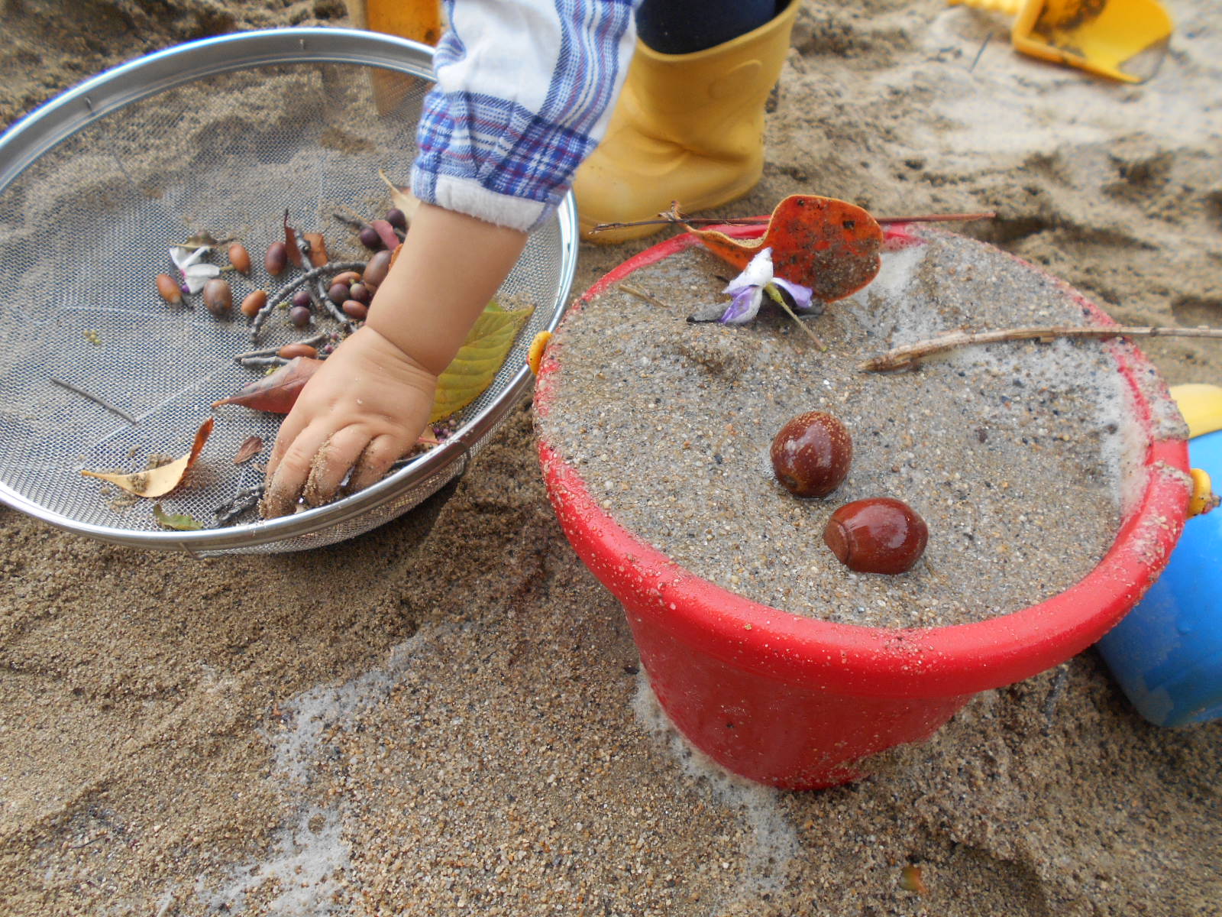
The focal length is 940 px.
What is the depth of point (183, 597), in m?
0.40
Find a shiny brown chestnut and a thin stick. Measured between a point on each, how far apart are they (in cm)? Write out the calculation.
Shiny brown chestnut: at (877, 536), depth ≈ 24.7 cm
Thin stick: at (767, 218), depth ≈ 34.2 cm
Offset across the image ≈ 10.8 cm
Depth offset = 34.2 − 24.7 = 9.5 cm
Straight-line distance = √(offset across the image² + depth offset²) = √(10.8² + 9.5²) = 14.4 cm
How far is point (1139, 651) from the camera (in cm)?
35.5
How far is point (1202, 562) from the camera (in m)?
0.34
